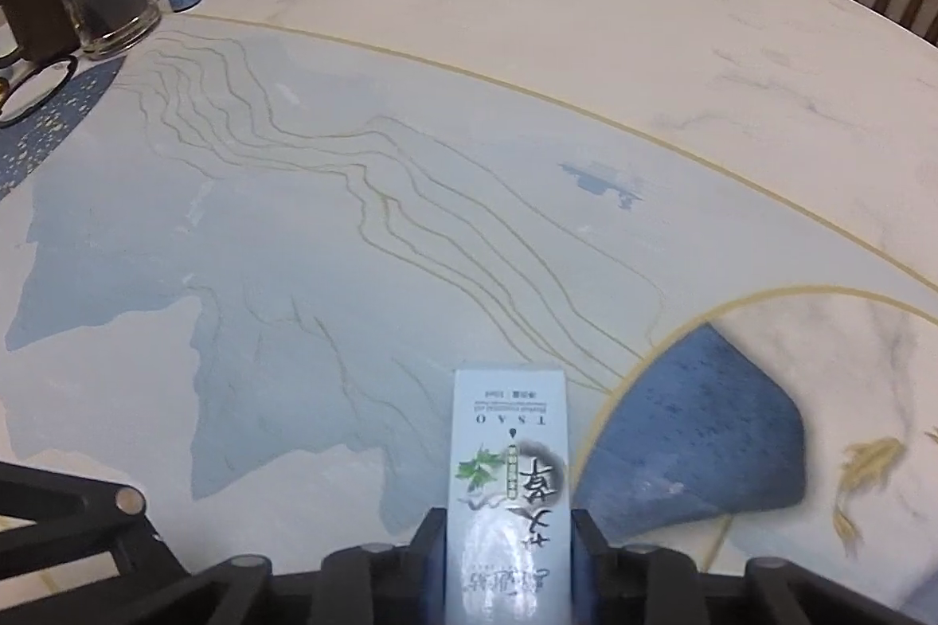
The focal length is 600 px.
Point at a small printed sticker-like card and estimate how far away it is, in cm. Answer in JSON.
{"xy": [509, 464], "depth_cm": 13.2}
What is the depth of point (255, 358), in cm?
19.7
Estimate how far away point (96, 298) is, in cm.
20.9
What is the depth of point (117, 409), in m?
0.187
